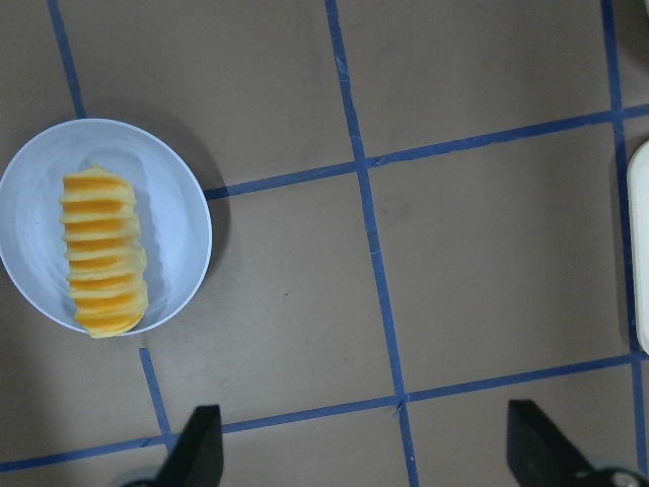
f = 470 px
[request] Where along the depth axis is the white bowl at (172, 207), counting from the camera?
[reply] 44.9cm
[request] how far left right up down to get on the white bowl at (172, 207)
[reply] 15.9cm to the left / 6.0cm up
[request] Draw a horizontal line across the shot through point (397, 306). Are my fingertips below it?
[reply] yes
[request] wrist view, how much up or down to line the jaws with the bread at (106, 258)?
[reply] 1.7cm up
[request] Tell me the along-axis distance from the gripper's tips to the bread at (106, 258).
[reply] 25.5cm
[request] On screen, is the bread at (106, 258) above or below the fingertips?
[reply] above
